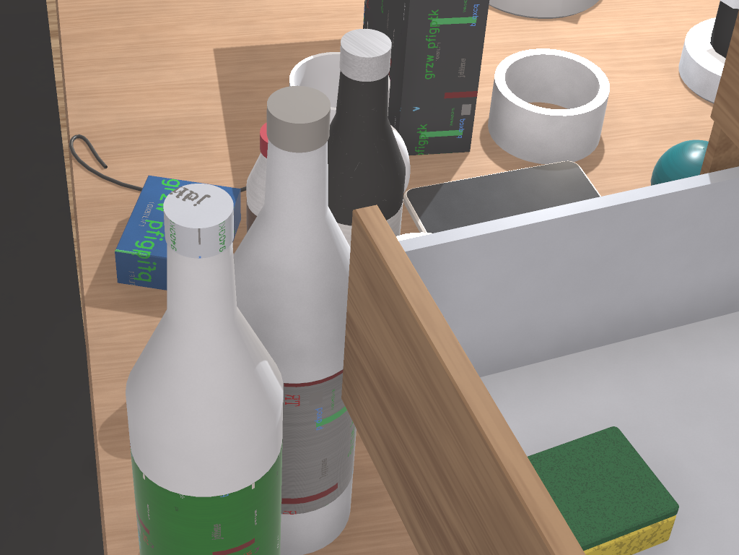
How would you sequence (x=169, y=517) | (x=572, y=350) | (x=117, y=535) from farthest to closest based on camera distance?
(x=117, y=535), (x=572, y=350), (x=169, y=517)

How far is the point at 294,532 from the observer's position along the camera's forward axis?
2.732 ft

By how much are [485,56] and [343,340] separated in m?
0.565

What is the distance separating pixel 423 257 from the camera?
0.679m

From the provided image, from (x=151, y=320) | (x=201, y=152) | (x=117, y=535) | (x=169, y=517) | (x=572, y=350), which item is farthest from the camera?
(x=201, y=152)

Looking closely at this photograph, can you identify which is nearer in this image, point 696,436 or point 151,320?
point 696,436

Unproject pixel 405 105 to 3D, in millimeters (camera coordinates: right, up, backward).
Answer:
(28, 133, -1101)

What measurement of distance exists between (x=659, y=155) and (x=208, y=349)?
0.607 meters

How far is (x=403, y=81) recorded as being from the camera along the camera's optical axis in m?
1.085

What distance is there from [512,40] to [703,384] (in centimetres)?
57.2

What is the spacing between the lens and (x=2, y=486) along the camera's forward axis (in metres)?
1.851

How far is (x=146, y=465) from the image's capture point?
0.689 m

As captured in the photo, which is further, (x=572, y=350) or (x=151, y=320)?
(x=151, y=320)

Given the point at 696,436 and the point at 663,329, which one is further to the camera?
the point at 663,329

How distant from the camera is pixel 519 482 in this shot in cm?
54.2

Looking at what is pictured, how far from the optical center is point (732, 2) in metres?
1.155

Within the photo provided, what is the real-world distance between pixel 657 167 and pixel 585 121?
78mm

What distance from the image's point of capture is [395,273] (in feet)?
2.047

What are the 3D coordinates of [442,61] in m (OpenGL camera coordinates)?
(0.055, 0.163, -1.079)

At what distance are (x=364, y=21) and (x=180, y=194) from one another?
656 mm

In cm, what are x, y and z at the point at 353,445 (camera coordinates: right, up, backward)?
(-0.9, -9.6, -82.1)

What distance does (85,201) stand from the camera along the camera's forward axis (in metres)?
1.075

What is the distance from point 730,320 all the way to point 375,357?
9.38 inches
